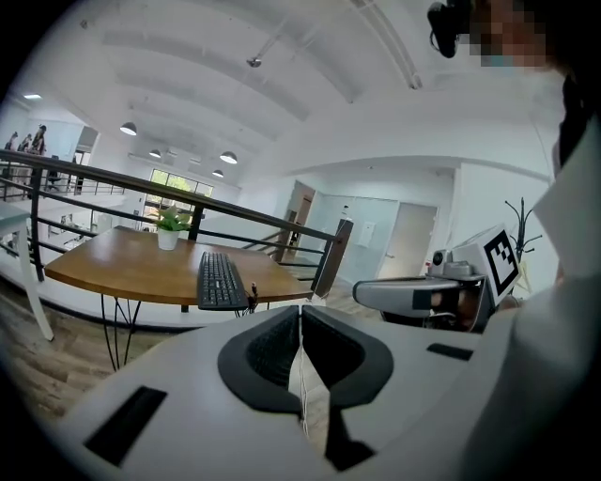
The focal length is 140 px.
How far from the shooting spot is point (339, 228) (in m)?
1.851

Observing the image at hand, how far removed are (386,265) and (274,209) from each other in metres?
3.205

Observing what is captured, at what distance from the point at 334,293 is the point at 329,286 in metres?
0.817

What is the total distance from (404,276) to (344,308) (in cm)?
173.5

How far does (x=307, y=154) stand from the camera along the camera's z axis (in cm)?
274.1

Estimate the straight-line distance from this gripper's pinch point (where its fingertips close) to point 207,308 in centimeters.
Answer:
33.4

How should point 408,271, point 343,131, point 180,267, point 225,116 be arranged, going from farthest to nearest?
point 225,116, point 408,271, point 343,131, point 180,267

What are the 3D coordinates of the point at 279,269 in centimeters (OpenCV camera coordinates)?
(-12.1, 19.4, 83.2)

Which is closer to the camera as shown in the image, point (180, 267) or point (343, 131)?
point (180, 267)

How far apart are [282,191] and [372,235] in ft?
8.971

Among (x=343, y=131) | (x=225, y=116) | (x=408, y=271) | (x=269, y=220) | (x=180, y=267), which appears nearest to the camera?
(x=180, y=267)

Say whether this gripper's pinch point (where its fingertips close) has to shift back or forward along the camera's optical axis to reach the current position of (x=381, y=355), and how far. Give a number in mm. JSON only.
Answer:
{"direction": "back", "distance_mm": 69}

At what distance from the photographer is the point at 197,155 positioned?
4.820m

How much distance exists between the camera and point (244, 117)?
313.1cm

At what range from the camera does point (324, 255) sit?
177.1cm

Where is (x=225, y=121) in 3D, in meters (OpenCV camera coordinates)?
(-2.201, -3.448, 3.250)

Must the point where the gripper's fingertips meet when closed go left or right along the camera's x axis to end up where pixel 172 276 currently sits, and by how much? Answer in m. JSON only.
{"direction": "left", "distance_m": 0.435}

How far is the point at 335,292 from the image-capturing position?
8.637ft

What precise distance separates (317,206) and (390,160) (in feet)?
10.679

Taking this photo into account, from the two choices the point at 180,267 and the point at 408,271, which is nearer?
the point at 180,267

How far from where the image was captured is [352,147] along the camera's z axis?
6.283ft

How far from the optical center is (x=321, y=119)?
2595 millimetres

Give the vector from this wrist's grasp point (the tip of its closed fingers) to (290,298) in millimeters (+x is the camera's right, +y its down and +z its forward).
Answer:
(-46, 205, 457)

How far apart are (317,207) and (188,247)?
4404mm

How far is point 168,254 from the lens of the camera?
0.492 meters

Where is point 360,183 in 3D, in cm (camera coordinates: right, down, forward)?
(169.6, -149.5, 366.0)

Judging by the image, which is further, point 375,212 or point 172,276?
point 375,212
